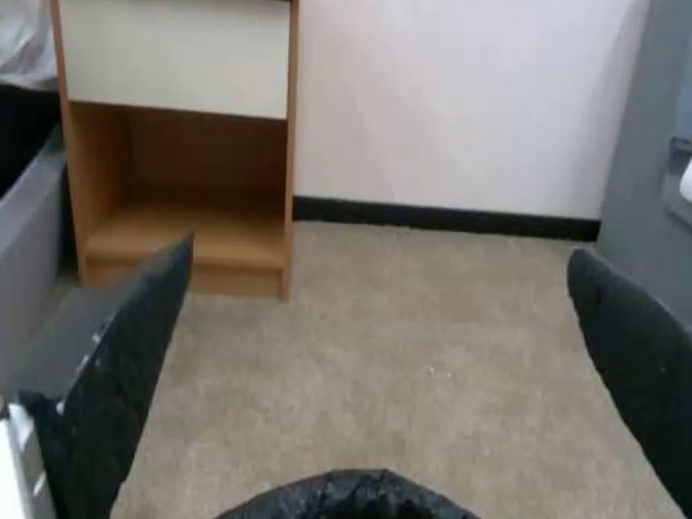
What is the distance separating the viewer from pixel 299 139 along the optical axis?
1205mm

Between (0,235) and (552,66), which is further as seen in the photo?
(552,66)

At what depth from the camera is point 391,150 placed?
1.229 m

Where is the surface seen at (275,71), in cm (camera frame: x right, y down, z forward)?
(-11.8, -23.6, 82.6)

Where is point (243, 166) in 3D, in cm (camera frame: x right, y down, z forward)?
(-24.4, -16.7, 117.2)

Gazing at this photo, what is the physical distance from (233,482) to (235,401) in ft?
0.415

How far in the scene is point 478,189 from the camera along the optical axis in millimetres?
1275

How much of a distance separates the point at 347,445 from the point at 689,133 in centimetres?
93.3

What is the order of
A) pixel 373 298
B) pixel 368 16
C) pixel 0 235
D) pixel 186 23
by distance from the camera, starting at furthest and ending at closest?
pixel 368 16
pixel 373 298
pixel 186 23
pixel 0 235

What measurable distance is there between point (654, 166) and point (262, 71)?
0.868m

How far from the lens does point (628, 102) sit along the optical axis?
3.986 feet

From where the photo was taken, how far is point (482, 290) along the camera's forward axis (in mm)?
1085

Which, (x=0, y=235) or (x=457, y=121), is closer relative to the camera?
(x=0, y=235)

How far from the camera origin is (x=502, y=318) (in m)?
1.009

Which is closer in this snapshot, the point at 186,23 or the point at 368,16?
the point at 186,23

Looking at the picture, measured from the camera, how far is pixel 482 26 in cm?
115.3

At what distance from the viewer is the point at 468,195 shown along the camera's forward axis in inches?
50.26

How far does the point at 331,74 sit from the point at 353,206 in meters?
0.250

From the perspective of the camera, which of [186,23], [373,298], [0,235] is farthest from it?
[373,298]

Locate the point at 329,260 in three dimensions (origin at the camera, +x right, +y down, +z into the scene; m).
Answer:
(-0.036, 0.002, 1.116)

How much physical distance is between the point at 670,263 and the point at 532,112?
40.3cm

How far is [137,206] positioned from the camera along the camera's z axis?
1.051 metres

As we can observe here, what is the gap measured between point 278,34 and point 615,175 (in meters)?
0.911
